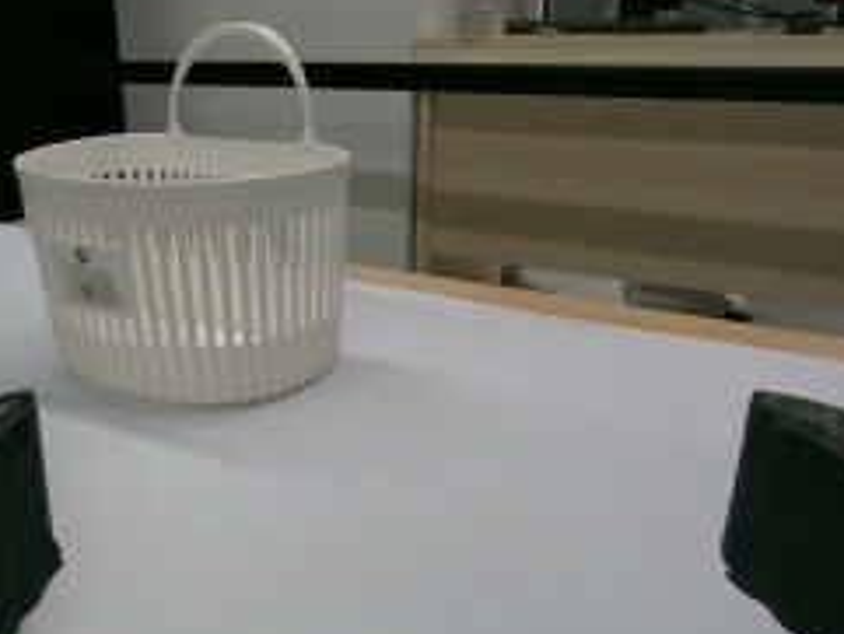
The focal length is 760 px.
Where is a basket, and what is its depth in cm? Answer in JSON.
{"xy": [187, 225], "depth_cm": 30.0}
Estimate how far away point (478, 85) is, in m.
1.13
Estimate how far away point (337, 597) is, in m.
0.23
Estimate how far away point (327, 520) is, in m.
0.26
